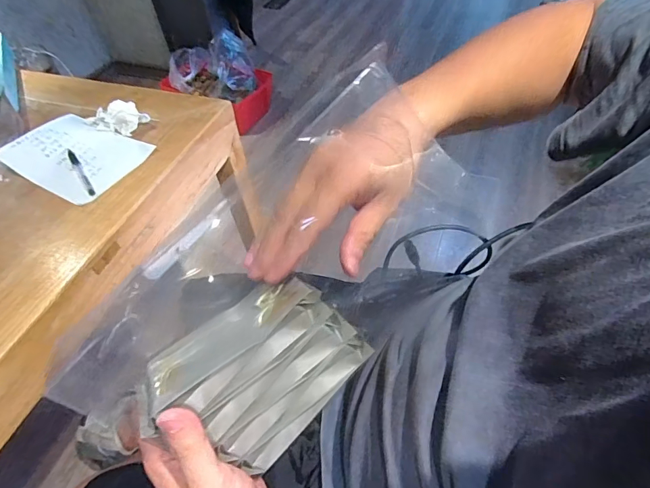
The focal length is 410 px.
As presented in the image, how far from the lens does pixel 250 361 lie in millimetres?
284

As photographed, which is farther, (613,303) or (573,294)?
(573,294)

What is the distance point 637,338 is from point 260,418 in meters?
0.236

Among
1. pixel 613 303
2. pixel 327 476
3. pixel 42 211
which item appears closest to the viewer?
pixel 613 303

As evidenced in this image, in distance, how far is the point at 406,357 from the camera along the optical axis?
354 mm

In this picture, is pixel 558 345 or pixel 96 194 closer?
pixel 558 345

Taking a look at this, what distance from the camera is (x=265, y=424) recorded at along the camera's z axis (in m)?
0.302

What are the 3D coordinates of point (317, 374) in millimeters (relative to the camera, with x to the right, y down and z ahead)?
(-6, 98, 310)

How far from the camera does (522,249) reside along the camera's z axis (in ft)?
0.993

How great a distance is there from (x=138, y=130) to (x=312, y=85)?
6.034 ft

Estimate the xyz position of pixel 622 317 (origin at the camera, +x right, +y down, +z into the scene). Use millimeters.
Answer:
(147, 36, 203)

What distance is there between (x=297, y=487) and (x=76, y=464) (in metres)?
0.854

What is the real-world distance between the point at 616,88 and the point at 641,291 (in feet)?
0.620

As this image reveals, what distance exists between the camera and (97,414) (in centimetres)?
96.0

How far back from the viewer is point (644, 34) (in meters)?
0.300

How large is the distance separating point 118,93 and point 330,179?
691 millimetres

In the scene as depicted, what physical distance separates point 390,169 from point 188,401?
0.207 m

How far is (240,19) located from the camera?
7.361ft

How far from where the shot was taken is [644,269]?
209 millimetres

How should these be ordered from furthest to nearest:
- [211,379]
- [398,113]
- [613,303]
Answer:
1. [398,113]
2. [211,379]
3. [613,303]

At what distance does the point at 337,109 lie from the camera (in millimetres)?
2340

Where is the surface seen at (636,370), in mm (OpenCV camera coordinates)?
(144, 58, 191)

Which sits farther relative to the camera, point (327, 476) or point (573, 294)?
point (327, 476)
